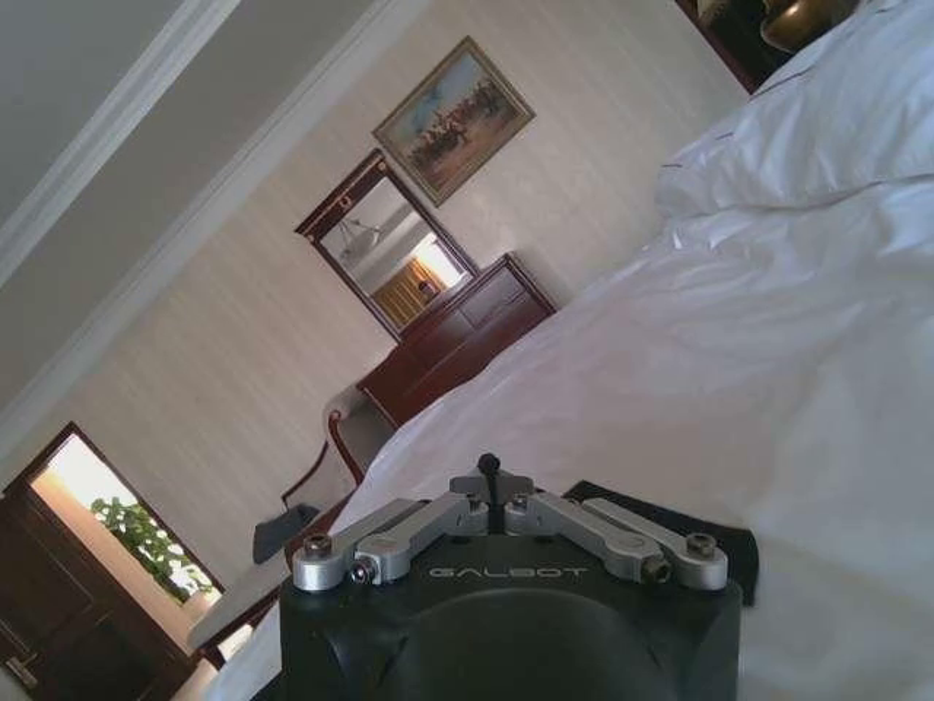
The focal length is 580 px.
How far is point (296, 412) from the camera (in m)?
3.932
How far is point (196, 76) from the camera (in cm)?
270.5
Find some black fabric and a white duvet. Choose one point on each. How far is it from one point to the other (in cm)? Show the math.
Black fabric: pixel (270, 533), depth ≈ 375.1 cm
White duvet: pixel (740, 380), depth ≈ 43.1 cm
Difference in the image plane ≈ 186.0 cm
Depth difference = 375.1 - 43.1 = 332.0 cm
Total distance = sqrt(difference in the image plane^2 + depth difference^2) = sqrt(186.0^2 + 332.0^2) = 380.6 cm
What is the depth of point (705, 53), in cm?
313.1
